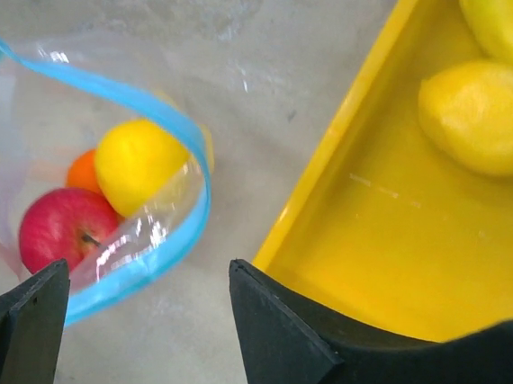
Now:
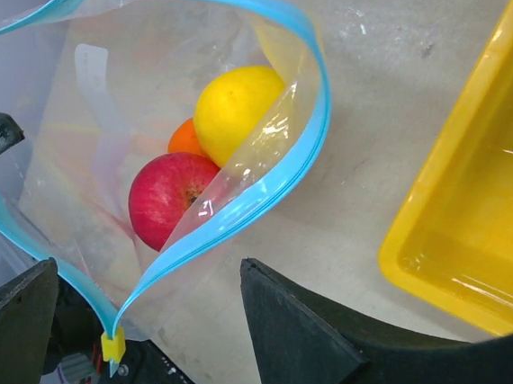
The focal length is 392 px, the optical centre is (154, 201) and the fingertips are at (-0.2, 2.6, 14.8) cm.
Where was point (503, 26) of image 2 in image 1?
[343, 109]
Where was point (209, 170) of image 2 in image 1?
[103, 210]
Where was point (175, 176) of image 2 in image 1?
[69, 215]
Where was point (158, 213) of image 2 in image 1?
[48, 249]
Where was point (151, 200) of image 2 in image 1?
[42, 235]
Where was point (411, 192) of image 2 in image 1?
[270, 233]
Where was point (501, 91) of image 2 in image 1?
[338, 161]
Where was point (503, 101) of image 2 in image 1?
[339, 168]
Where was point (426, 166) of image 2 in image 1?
[282, 215]
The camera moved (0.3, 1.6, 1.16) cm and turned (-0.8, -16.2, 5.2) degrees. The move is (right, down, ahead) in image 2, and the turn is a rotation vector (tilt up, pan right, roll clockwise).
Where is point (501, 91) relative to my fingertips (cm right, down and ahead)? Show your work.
Same point in image 1: (338, 161)
Lens distortion: small
Without the rotation = (338, 161) rotated by (0.8, 16.2, -5.2) degrees = (493, 121)
Disparity in y = 121 - 91 = 30 px
Pixels from centre = 121 - 201 = -80 px
Depth = (focal length * move down - pixels from centre * move ahead) / disparity = (392 * 1.6 - (-80) * 1.16) / 30 = (627.2 - (-92.8)) / 30 = 720 / 30 = 24.0 cm
Right of the camera: about 21.6 cm
Down from the camera: about -6.9 cm
From the fingertips = (right, down, depth) - fingertips = (21.6, -6.9, 24.0) - (-0.2, 2.6, 14.8) = (21.8, -9.5, 9.2) cm
Between the fingers? no
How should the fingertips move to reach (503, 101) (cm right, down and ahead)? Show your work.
Same point in image 1: (339, 168)
Lens distortion: small
Without the rotation = (339, 168) rotated by (0.8, 16.2, -5.2) degrees = (495, 129)
Disparity in y = 129 - 101 = 28 px
Pixels from centre = 129 - 201 = -72 px
Depth = (focal length * move down - pixels from centre * move ahead) / disparity = (392 * 1.6 - (-72) * 1.16) / 28 = (627.2 - (-83.52)) / 28 = 710.72 / 28 = 25.4 cm
Right of the camera: about 23.0 cm
Down from the camera: about -6.6 cm
From the fingertips = (right, down, depth) - fingertips = (23.0, -6.6, 25.4) - (-0.2, 2.6, 14.8) = (23.2, -9.2, 10.6) cm
Between the fingers? no
